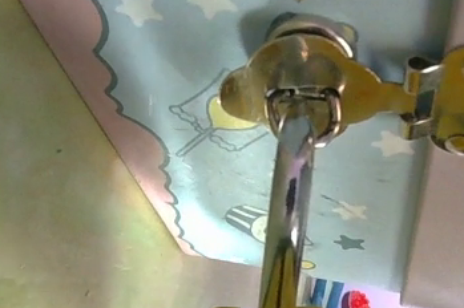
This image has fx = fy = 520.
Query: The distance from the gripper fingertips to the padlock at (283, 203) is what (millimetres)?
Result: 34 millimetres
